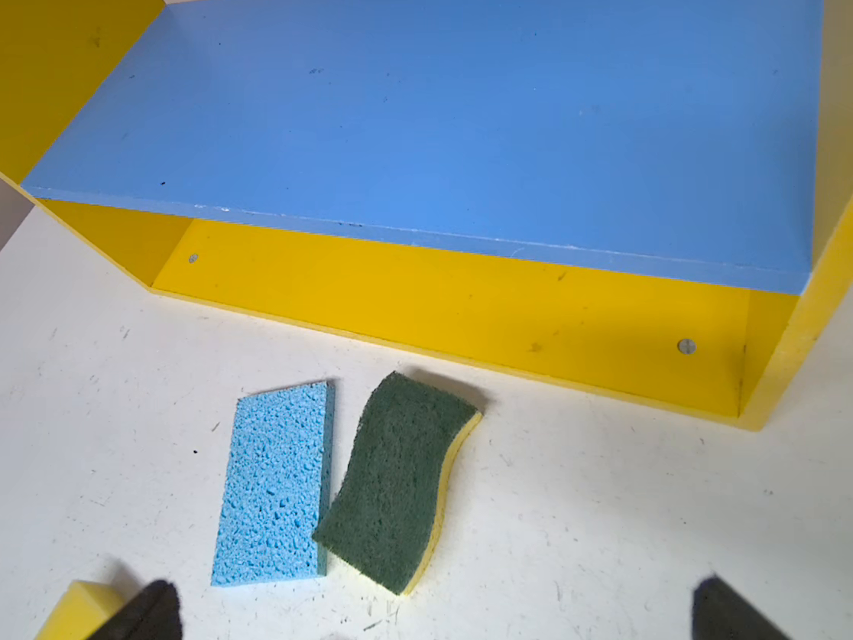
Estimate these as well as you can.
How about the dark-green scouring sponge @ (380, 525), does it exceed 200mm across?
no
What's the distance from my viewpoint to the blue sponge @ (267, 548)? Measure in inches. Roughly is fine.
approximately 13in
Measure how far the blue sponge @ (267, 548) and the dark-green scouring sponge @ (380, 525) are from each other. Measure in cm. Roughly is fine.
approximately 8cm
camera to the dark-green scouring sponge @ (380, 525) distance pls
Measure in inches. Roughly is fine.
approximately 12in
